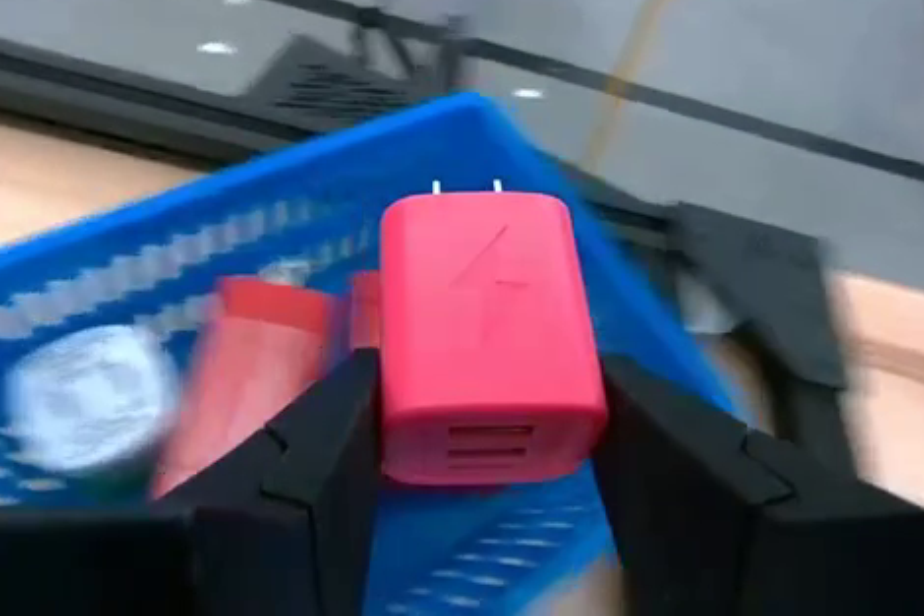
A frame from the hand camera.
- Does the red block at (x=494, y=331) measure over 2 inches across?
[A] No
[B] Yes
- [A] No
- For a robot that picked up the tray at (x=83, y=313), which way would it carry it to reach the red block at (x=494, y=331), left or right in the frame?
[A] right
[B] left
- [A] right
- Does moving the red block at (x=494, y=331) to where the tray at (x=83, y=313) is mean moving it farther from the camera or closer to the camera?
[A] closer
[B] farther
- [B] farther
